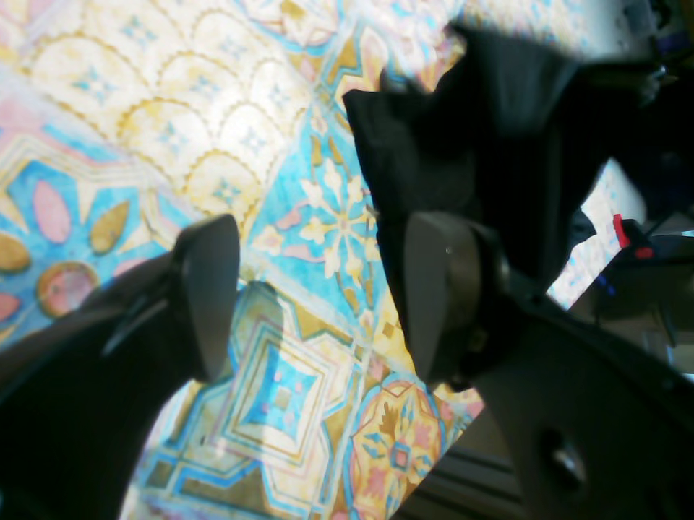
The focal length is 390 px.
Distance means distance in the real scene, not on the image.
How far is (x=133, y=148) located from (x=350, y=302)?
0.387ft

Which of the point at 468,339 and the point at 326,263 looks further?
the point at 326,263

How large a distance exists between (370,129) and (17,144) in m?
0.159

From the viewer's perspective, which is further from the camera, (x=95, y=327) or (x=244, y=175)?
(x=244, y=175)

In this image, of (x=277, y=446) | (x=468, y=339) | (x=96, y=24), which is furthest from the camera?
(x=277, y=446)

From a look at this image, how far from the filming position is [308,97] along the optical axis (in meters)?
0.197

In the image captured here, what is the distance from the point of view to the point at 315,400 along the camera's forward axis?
0.584 feet

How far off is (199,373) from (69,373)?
1.40 inches

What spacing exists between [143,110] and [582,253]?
540 millimetres

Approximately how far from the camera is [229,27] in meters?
0.169

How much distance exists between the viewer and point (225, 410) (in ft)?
0.484

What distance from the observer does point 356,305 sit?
0.204m

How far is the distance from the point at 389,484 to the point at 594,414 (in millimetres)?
170

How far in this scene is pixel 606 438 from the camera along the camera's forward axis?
0.061 m

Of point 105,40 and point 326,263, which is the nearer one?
point 105,40

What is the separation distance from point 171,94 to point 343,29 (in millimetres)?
122

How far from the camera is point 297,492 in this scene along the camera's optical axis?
165 mm

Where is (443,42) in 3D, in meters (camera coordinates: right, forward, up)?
(0.076, 0.314, 0.173)

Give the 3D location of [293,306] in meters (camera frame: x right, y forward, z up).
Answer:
(-0.024, 0.176, -0.021)

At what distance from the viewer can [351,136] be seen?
218 mm

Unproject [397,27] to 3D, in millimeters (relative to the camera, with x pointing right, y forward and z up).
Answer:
(34, 267, 158)

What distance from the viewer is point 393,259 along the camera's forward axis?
22.2 cm

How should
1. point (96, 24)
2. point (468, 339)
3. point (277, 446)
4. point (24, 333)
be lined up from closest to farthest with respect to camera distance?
point (468, 339), point (24, 333), point (96, 24), point (277, 446)
